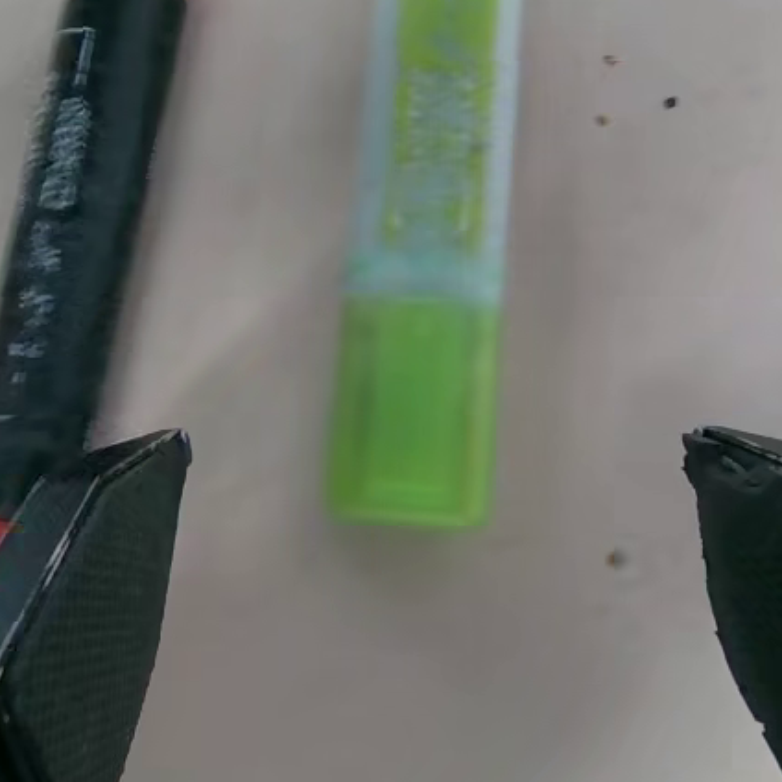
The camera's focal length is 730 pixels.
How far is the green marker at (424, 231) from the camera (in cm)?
11.8
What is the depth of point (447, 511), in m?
0.110
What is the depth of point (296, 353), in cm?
12.0
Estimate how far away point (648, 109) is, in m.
0.124
